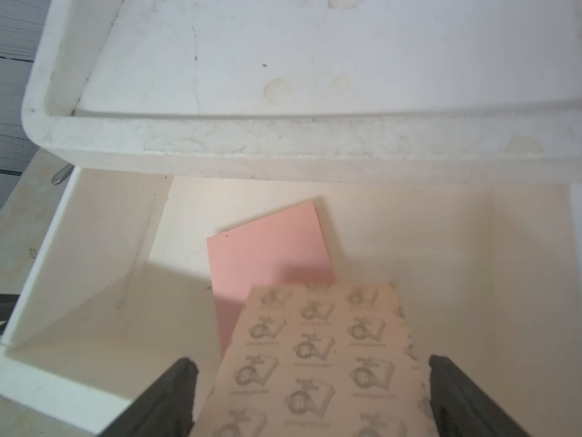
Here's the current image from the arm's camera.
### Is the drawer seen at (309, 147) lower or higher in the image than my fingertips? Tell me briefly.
The drawer seen at (309, 147) is higher in the image.

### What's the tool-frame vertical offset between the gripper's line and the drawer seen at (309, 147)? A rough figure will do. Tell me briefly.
Shift 6cm up to line up.

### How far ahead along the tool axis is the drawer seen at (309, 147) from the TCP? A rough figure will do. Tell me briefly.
About 4cm, forward only.

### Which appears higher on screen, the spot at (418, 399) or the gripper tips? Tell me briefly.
The gripper tips are higher in the photo.

